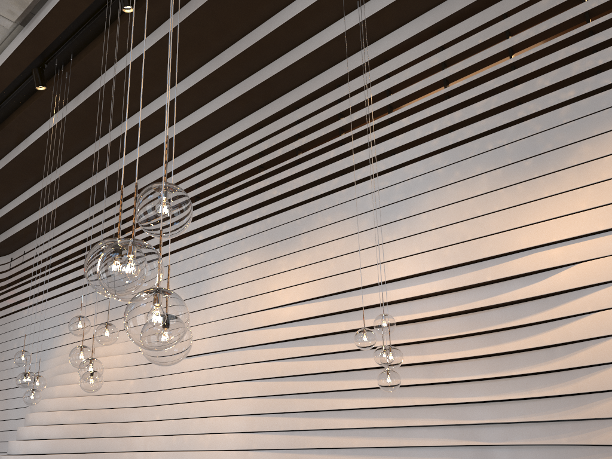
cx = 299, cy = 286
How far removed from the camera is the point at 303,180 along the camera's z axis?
564 centimetres

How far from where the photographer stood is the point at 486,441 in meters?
4.55

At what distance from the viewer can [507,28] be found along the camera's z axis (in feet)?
14.8

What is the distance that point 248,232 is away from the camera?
6049 mm

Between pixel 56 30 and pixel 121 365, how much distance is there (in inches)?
161

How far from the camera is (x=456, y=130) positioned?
4567mm

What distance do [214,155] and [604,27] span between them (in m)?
4.53

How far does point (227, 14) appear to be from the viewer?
5437 mm

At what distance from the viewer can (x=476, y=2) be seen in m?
4.69

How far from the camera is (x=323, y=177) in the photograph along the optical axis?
18.0ft

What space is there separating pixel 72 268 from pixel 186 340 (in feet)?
25.7

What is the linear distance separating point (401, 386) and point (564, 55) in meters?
3.11

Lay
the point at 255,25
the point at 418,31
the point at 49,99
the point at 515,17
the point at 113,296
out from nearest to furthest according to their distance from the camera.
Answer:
the point at 113,296 < the point at 515,17 < the point at 418,31 < the point at 255,25 < the point at 49,99

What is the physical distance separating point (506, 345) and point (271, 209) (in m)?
2.91

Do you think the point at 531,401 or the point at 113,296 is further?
the point at 531,401

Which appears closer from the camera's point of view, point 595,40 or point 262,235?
point 595,40

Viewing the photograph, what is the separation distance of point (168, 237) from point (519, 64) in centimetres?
401

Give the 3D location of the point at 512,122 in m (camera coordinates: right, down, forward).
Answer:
(1.73, -1.34, 4.28)

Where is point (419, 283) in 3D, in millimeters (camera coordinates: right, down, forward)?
(1041, -25, 4574)

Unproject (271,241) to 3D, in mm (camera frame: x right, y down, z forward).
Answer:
(-317, -498, 5786)

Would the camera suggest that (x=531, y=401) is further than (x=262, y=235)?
No

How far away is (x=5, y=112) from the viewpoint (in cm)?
743

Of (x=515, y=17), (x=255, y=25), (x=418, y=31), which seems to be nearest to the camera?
(x=515, y=17)
